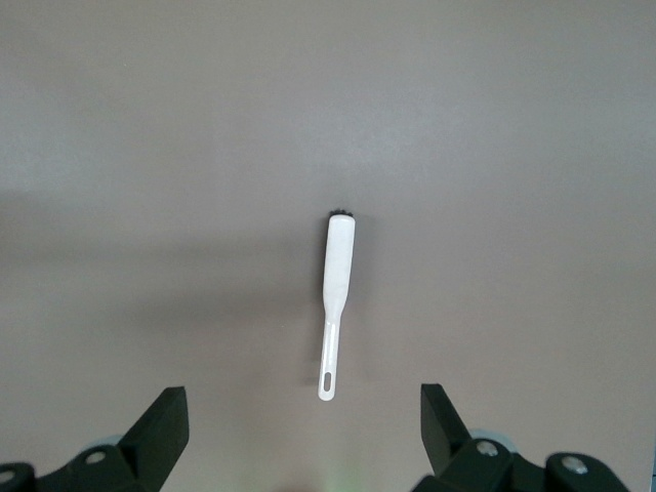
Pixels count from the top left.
the beige black-bristled brush @ (336, 297) side-to-side offset: right: 2.4cm
